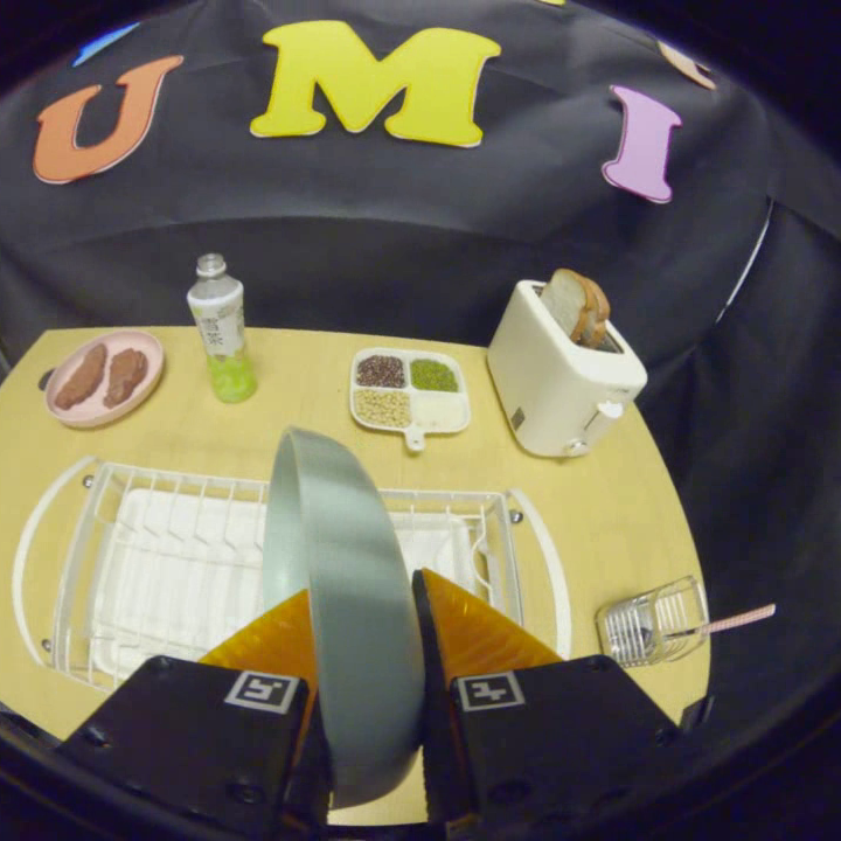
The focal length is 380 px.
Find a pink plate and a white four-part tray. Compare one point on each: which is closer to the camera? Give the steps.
Pink plate: pixel (103, 376), depth ≈ 46.4 cm
White four-part tray: pixel (409, 391), depth ≈ 53.1 cm
Comparison: 46.4 < 53.1
Closer to the camera: pink plate
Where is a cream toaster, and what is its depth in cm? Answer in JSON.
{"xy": [562, 374], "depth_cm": 38.3}
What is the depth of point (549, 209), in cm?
49.9
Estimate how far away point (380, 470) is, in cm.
44.1
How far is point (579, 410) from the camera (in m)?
0.40
